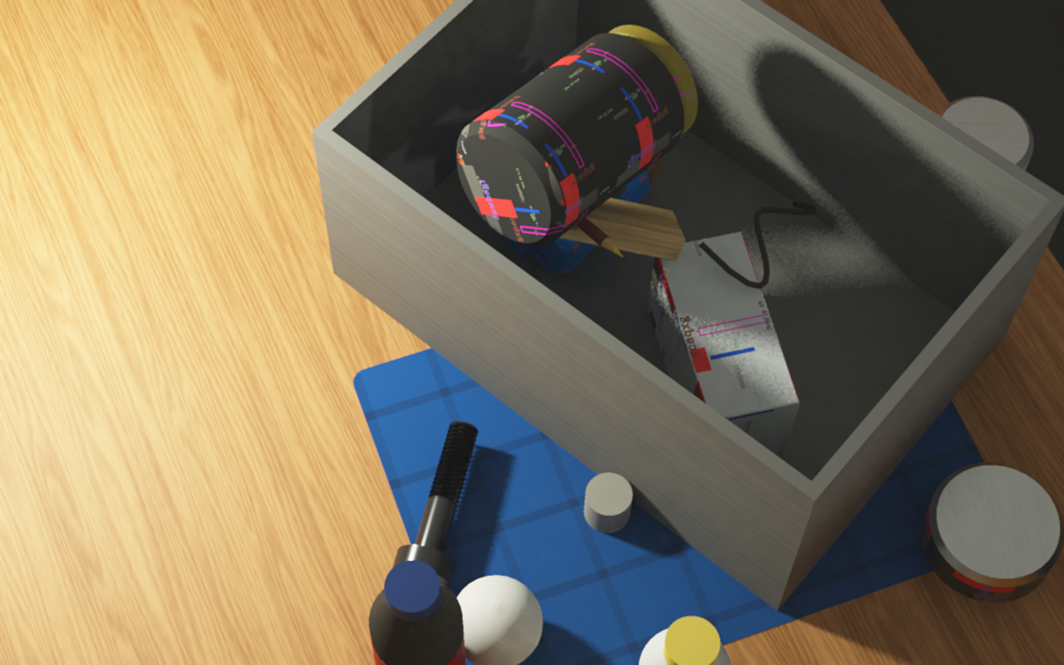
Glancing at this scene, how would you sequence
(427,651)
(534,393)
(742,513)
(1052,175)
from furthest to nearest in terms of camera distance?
1. (1052,175)
2. (534,393)
3. (742,513)
4. (427,651)

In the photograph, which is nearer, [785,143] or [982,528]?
[982,528]

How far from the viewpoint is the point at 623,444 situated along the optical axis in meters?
1.196

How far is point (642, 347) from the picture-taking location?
1.303 metres

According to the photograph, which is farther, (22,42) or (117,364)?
(22,42)

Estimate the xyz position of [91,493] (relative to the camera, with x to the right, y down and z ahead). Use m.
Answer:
(-0.285, 0.104, 1.250)

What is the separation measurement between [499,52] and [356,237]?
0.168m

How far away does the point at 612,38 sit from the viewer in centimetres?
118.6

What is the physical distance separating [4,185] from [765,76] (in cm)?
53.7

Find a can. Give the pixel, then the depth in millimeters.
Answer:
(992, 532), 1206 millimeters

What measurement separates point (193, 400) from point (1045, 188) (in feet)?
1.846

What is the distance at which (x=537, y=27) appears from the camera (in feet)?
4.392

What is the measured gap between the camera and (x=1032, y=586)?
120.7 centimetres

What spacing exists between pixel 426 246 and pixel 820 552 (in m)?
0.312

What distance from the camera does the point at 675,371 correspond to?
1266mm

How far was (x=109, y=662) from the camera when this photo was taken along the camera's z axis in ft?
3.922

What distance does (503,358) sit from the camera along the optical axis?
4.038 ft

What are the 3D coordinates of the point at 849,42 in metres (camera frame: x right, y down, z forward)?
(0.235, -0.215, 1.434)
